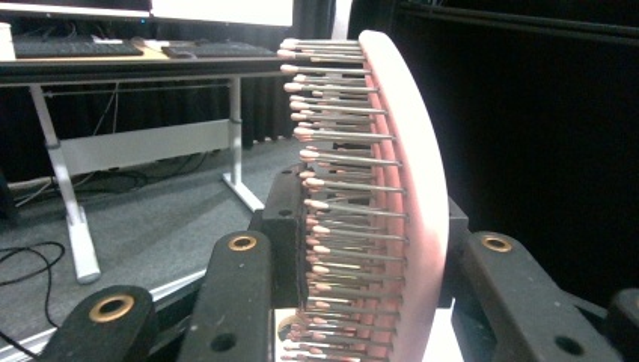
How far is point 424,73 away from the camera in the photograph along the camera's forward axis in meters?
1.18

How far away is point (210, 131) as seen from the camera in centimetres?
161.1

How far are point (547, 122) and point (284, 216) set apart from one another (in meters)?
1.07

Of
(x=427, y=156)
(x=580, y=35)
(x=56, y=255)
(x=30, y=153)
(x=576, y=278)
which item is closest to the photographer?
(x=427, y=156)

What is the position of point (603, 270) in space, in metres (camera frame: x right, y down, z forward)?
(0.773, 0.242, 0.883)

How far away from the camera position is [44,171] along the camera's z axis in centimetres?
155.6

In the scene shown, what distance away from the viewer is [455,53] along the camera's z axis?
3.535ft

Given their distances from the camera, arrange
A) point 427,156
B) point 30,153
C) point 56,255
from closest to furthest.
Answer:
point 427,156 < point 56,255 < point 30,153

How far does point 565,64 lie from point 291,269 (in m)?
1.07

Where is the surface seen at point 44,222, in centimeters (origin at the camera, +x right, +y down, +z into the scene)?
(-121.4, 17.9, 143.1)

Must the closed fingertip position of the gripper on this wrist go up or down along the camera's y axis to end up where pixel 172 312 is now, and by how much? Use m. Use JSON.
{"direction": "down", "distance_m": 0.019}

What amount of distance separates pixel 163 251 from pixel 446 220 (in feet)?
4.88

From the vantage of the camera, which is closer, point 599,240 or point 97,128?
point 599,240

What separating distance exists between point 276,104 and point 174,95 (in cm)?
75.3

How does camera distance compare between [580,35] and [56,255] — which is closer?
[580,35]

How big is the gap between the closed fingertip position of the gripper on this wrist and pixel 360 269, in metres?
0.03

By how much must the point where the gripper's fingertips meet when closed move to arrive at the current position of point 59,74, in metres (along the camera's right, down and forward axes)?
(-0.601, -0.251, 0.624)

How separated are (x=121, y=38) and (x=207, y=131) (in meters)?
0.51

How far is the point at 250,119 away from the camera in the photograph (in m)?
2.23

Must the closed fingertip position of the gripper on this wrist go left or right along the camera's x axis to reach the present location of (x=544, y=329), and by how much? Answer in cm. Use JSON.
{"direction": "right", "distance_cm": 2.7}

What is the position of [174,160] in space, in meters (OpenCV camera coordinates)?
(-0.904, -0.132, 2.029)

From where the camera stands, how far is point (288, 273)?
8.3 cm

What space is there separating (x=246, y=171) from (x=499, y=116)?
143.7 centimetres

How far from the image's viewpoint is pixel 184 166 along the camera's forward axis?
1.99 metres

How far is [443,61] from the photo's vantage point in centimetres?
111.5

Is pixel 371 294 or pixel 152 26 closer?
pixel 371 294

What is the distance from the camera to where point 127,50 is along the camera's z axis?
1085mm
